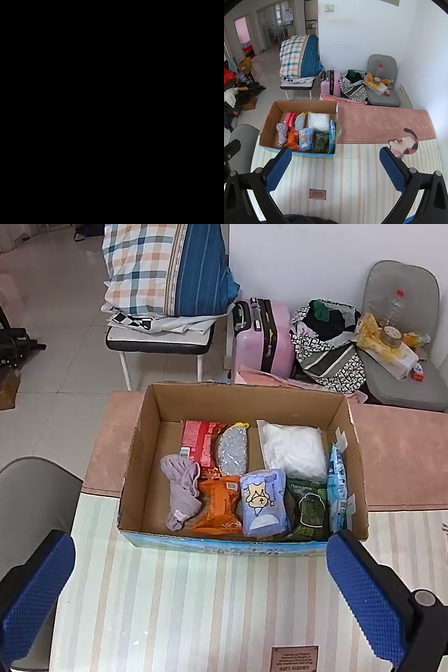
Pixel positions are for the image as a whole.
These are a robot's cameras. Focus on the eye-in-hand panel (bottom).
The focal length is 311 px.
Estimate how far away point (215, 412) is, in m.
0.56
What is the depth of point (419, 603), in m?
0.06
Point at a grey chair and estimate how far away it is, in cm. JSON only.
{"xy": [20, 502], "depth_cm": 44.5}
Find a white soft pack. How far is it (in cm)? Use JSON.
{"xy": [294, 449], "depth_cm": 48.6}
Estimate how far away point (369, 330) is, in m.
1.05
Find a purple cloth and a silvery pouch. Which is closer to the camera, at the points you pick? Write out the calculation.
Purple cloth: pixel (180, 491), depth ≈ 46.9 cm
Silvery pouch: pixel (232, 447), depth ≈ 52.4 cm
Compare the depths: 46.9 < 52.4
Closer to the camera: purple cloth
